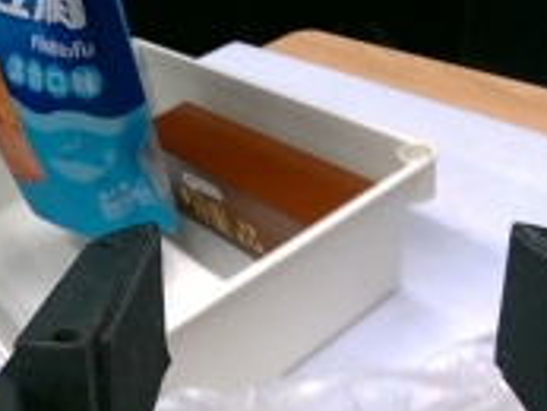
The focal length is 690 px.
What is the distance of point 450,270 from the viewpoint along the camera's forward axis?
38.1 centimetres

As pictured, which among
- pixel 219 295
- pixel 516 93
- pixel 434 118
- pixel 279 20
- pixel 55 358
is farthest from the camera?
pixel 279 20

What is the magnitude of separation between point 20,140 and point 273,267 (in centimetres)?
17.8

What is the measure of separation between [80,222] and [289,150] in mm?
128

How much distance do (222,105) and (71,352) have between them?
401 mm

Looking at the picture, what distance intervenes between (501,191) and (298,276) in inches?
7.54

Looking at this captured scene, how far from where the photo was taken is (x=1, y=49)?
1.137ft

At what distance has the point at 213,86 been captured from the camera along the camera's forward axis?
1.518ft

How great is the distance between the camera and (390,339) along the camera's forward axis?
345 mm

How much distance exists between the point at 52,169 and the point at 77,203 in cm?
2.4

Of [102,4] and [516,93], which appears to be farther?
[516,93]

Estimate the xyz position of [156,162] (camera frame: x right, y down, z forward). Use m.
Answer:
(-0.061, -0.022, 0.363)

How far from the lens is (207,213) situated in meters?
0.430

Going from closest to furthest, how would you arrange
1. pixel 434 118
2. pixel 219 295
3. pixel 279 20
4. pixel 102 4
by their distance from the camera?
pixel 219 295 → pixel 102 4 → pixel 434 118 → pixel 279 20

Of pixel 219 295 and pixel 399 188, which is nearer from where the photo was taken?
pixel 219 295

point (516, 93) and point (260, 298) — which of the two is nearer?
point (260, 298)

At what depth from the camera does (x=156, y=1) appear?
149.9 cm

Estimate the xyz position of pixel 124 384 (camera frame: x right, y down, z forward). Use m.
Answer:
(-0.017, 0.021, 0.080)

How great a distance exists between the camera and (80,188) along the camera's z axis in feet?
1.228

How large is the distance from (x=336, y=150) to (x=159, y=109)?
19.4 cm

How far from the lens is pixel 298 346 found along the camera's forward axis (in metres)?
0.330

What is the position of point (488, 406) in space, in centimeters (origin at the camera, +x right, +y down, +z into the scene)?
(6.9, 6.4, 21.6)

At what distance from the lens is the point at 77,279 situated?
0.283 feet
